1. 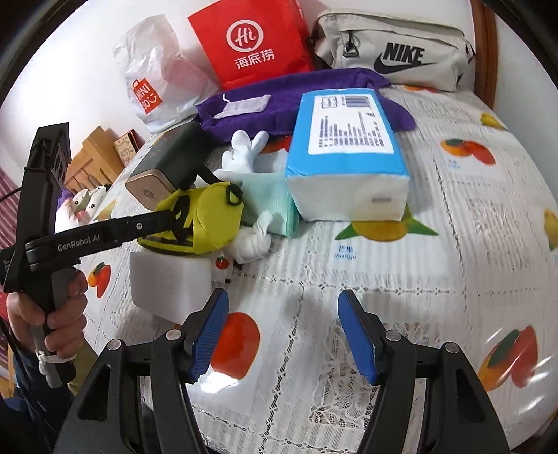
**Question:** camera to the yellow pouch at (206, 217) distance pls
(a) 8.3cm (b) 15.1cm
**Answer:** b

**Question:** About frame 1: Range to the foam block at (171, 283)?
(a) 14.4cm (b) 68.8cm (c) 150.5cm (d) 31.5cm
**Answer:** a

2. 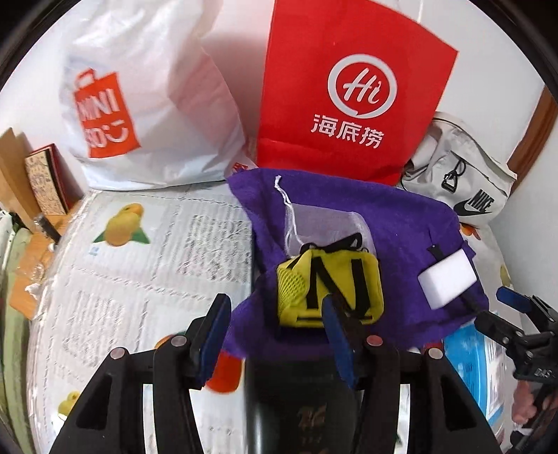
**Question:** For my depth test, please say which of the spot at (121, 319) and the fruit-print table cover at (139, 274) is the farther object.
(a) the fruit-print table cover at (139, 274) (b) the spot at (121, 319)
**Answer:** a

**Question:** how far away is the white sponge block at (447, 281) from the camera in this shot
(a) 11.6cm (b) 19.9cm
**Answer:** b

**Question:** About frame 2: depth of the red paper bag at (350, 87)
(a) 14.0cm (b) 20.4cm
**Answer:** b

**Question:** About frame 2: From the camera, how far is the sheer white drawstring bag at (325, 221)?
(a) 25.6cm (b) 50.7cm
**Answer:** a

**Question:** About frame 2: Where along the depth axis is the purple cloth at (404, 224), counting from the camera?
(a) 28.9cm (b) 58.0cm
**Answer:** a

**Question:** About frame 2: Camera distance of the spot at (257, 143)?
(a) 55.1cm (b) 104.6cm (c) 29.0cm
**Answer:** c

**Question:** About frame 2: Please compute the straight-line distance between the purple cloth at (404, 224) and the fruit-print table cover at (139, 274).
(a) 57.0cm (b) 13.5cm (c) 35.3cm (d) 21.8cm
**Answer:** c

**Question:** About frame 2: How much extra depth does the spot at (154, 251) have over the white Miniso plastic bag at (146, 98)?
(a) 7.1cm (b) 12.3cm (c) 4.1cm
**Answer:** a

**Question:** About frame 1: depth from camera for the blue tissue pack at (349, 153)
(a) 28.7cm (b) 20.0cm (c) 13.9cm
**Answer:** c

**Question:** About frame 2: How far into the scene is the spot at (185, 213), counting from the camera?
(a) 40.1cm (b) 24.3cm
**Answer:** b

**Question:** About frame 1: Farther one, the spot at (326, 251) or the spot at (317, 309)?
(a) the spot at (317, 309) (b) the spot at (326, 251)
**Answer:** b

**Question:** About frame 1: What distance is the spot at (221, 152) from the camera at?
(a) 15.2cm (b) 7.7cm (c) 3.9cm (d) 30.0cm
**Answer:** d

